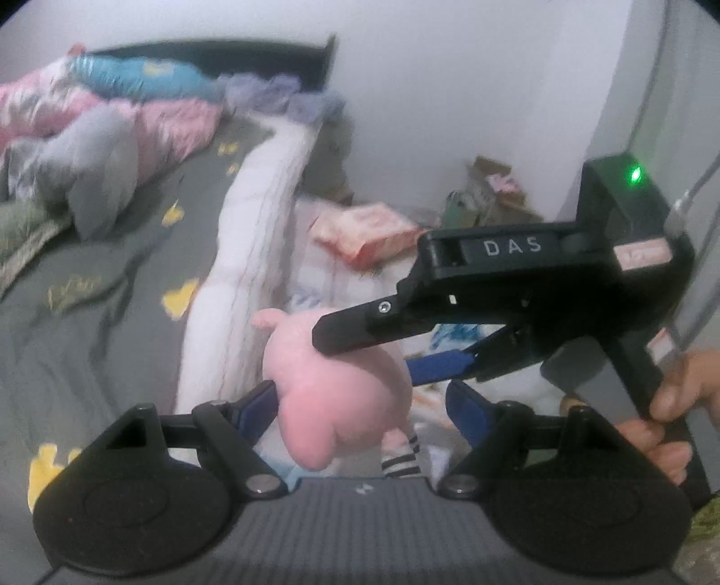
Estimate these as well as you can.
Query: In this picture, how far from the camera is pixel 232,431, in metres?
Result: Looks like 0.080m.
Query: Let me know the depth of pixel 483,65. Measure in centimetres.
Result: Its depth is about 146.2cm.
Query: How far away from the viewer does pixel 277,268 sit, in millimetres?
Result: About 414mm from the camera.
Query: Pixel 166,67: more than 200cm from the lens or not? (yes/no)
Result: No
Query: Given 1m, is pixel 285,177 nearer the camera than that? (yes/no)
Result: Yes
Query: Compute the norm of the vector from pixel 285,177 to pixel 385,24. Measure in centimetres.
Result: 146.0cm or so.
